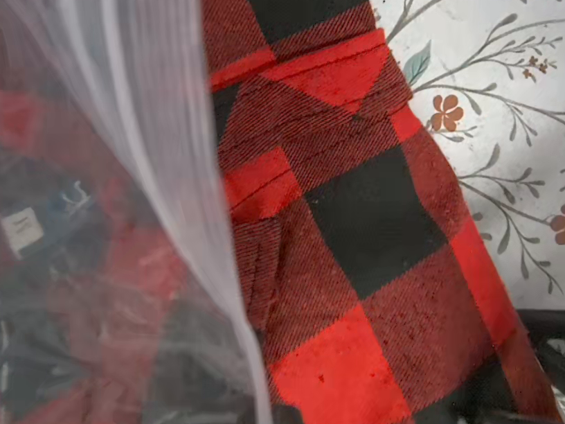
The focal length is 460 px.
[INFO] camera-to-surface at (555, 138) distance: 208mm.
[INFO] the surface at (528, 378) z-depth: 176mm.
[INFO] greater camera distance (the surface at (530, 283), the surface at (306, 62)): The surface at (530, 283).
